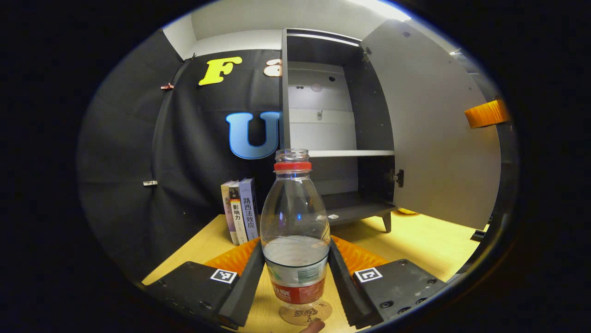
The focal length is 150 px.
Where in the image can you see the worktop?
(425, 240)

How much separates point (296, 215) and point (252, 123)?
2.532 feet

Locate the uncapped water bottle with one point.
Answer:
(295,231)

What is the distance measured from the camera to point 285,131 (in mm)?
339

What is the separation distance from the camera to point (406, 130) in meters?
0.339

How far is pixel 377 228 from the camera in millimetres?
485

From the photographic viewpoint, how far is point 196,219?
70.6 cm

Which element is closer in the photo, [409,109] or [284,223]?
[284,223]

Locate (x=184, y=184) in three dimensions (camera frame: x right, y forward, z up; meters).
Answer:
(-0.639, 0.682, -0.110)

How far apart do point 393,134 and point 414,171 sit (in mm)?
163

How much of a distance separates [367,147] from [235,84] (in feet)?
2.829

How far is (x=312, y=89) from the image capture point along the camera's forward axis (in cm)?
64.8

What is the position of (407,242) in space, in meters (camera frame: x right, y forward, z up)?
(0.388, 0.332, -0.287)

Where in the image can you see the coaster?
[305,314]

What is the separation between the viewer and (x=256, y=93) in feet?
2.525

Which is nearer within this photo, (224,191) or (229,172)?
(224,191)

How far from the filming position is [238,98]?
2.440 ft

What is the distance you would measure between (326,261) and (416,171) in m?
0.384

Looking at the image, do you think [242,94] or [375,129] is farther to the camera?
[242,94]

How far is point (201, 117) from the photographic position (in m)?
0.692
